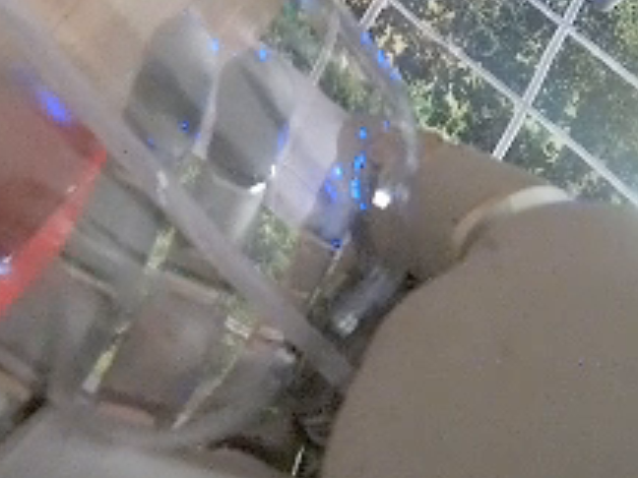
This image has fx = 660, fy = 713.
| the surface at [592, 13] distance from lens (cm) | 83.3 |
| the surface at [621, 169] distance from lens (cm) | 78.9 |
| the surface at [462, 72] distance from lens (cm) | 76.0 |
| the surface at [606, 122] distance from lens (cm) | 79.9 |
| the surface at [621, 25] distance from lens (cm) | 84.1 |
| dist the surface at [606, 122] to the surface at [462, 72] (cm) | 19.4 |
